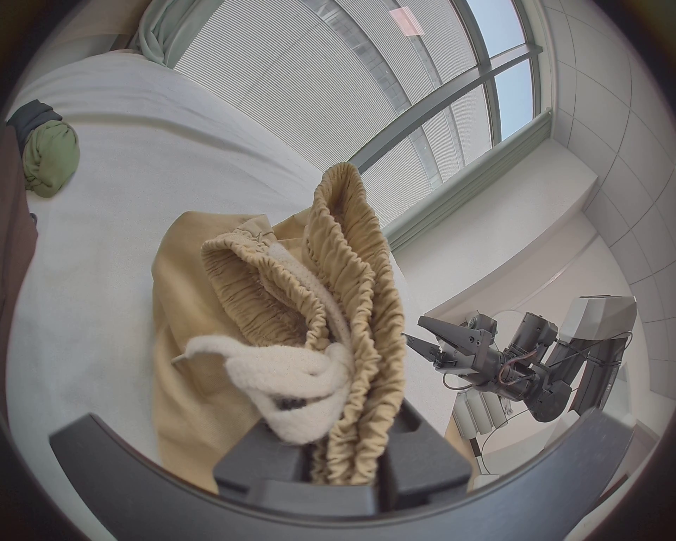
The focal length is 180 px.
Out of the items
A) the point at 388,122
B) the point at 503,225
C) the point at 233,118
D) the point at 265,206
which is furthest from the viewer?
the point at 503,225

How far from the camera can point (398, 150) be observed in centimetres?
118.8

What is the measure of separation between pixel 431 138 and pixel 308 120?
954 mm

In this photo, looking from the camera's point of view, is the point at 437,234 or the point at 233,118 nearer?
the point at 233,118

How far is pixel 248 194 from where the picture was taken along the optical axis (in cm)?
34.6

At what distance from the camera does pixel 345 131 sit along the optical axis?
1.06m

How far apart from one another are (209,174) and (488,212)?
2.21 metres

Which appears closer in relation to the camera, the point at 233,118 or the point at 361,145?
the point at 233,118

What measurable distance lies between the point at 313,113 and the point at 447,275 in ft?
5.88

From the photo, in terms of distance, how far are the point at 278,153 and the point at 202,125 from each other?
1.116 feet

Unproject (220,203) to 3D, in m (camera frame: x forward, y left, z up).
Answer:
(0.271, 0.203, 0.116)

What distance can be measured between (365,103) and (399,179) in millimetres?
675

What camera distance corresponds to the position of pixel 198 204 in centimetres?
23.1

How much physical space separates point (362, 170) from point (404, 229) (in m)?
0.78

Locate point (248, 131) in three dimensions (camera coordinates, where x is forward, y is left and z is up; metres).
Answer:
(0.538, 0.335, 0.521)

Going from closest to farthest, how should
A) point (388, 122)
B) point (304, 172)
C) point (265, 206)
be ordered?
point (265, 206) < point (304, 172) < point (388, 122)

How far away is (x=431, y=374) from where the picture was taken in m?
0.55

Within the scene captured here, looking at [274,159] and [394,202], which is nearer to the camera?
[274,159]

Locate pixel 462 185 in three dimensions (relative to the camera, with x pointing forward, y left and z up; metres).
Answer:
(1.453, -1.202, 0.822)

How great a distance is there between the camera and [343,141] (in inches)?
43.91

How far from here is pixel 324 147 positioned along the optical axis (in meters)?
1.11

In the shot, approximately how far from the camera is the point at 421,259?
1855mm

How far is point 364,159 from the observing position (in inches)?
46.62
